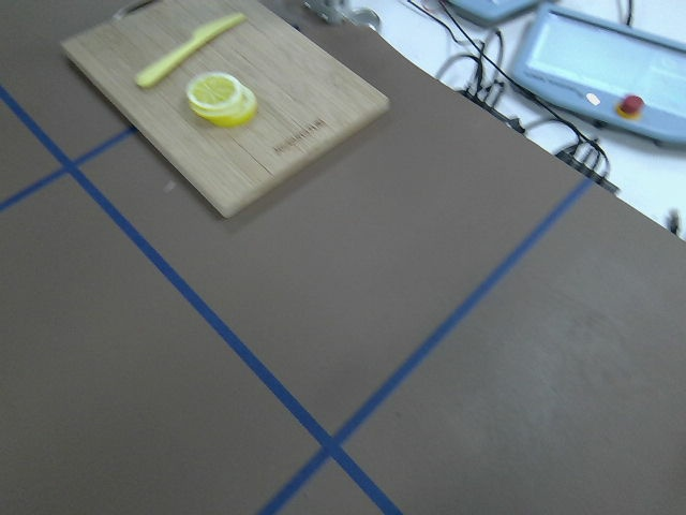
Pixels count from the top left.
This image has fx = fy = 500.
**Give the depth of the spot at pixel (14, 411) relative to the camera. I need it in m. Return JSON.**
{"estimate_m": 0.395}

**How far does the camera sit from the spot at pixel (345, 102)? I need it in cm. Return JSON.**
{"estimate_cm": 56.8}

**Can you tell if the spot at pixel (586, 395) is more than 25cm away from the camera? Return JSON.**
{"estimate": true}

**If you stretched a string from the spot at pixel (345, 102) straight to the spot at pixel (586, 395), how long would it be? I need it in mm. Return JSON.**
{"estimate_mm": 387}

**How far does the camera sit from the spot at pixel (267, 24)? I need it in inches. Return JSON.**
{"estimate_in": 25.0}

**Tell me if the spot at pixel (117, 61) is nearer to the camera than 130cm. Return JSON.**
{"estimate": true}

